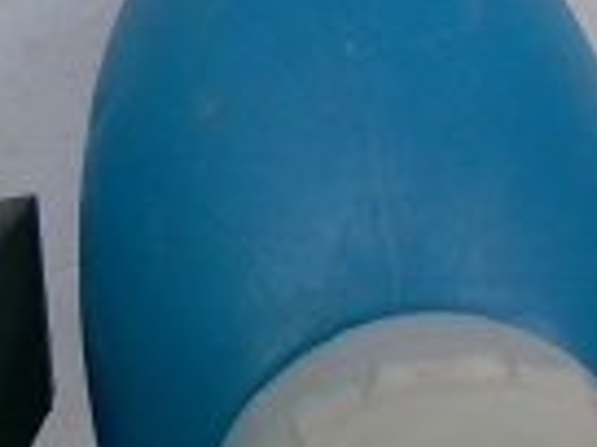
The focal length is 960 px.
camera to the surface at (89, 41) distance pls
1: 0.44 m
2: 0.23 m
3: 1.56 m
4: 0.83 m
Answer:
2
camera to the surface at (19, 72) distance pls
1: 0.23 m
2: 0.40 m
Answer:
1
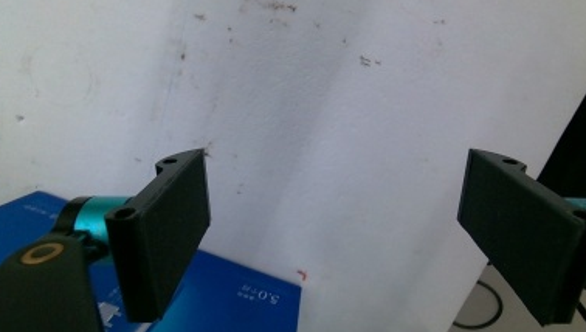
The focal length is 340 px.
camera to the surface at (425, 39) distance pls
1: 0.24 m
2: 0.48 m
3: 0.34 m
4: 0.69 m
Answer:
1
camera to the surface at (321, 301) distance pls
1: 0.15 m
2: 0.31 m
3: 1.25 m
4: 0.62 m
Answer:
2
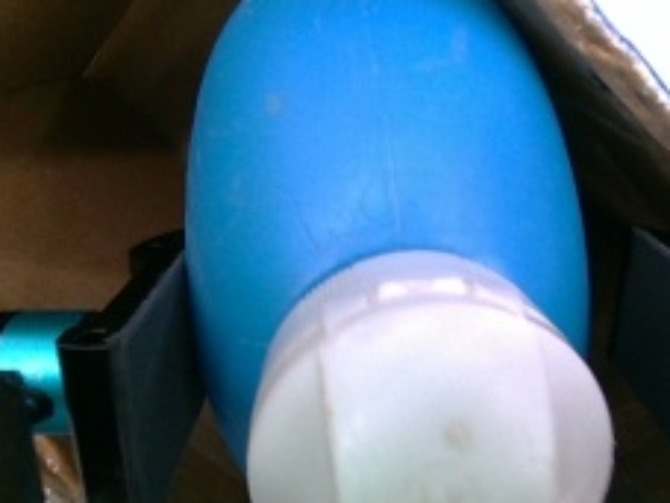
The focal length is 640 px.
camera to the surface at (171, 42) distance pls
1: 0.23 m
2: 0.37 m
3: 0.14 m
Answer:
1
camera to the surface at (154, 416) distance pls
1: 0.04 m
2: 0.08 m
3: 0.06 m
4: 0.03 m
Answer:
2
